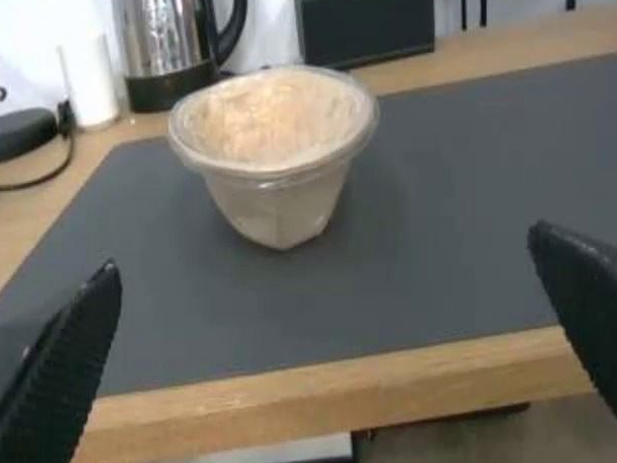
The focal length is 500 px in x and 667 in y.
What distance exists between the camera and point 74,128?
70.9 centimetres

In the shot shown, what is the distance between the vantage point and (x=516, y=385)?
22.2 centimetres

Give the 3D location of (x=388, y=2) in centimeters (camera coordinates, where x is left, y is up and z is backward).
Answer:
(-11.6, 25.2, -72.3)

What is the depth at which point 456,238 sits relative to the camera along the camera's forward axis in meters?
0.325

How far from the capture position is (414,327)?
0.254 m

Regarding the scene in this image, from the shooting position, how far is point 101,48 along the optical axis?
664 millimetres

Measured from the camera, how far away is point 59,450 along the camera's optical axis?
0.283ft

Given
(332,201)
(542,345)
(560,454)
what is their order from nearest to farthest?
(542,345)
(332,201)
(560,454)

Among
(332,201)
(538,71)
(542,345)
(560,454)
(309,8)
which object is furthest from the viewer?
(560,454)

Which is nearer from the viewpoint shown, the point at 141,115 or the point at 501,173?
the point at 501,173

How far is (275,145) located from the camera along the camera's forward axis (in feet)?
1.408

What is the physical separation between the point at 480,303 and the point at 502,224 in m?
0.084

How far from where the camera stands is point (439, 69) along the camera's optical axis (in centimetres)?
66.4

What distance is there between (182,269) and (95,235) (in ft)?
0.365

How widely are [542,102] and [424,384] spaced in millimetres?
376

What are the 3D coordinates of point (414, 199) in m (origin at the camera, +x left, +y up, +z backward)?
(-0.079, 0.018, -0.375)

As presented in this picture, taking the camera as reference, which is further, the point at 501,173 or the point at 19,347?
the point at 501,173

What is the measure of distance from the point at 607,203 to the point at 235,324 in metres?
0.255

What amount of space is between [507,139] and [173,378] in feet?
1.108

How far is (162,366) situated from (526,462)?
47.97 inches

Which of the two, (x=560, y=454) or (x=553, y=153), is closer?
(x=553, y=153)

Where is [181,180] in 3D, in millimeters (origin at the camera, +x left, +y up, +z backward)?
(125, 37, -472)

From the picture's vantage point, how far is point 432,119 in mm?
515
